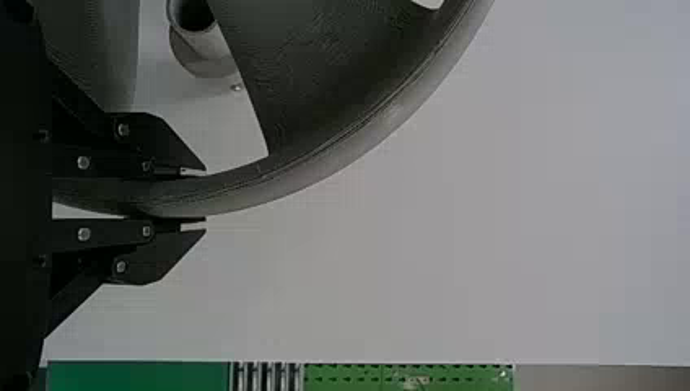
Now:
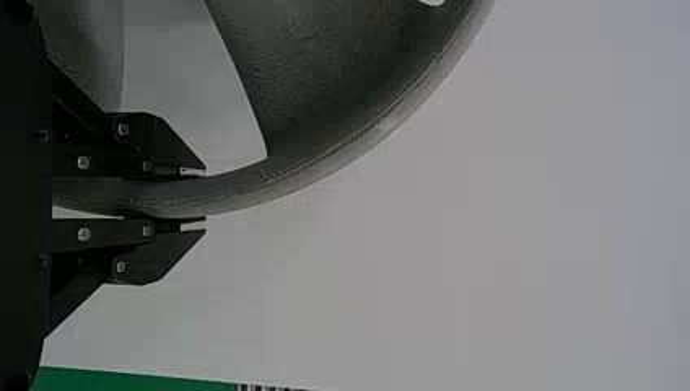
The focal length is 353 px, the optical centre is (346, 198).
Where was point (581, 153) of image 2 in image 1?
[481, 175]
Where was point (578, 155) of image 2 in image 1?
[479, 176]
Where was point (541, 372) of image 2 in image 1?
[469, 334]
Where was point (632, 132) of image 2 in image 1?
[513, 158]
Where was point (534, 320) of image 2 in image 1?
[460, 295]
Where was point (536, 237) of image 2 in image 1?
[455, 235]
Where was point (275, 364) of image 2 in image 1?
[274, 343]
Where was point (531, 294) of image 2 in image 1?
[456, 276]
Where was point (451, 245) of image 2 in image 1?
[396, 245]
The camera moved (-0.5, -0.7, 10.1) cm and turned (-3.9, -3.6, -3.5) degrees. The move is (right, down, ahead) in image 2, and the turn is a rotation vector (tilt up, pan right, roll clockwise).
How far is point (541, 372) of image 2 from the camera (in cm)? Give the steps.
Same point in image 1: (469, 334)
Lens distortion: small
With the camera's turn undone = (469, 334) rotated by (3.9, 3.6, 3.5) degrees = (483, 318)
Shift in x = 483 - 541 = -58 px
Pixels from centre = 483 - 346 = 137 px
Depth = (focal length * move right - pixels from centre * move ahead) / shift = (353 * (-0.5) - 137 * 10.1) / (-58) = (-176.5 - 1383.7) / (-58) = -1560.2 / (-58) = 26.9 cm
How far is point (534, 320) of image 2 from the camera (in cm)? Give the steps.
Same point in image 1: (460, 295)
Lens distortion: small
With the camera's turn undone = (460, 295) rotated by (3.9, 3.6, 3.5) degrees = (477, 279)
Shift in x = 477 - 534 = -57 px
Pixels from centre = 477 - 346 = 131 px
Depth = (focal length * move right - pixels from centre * move ahead) / shift = (353 * (-0.5) - 131 * 10.1) / (-57) = (-176.5 - 1323.1) / (-57) = -1499.6 / (-57) = 26.3 cm
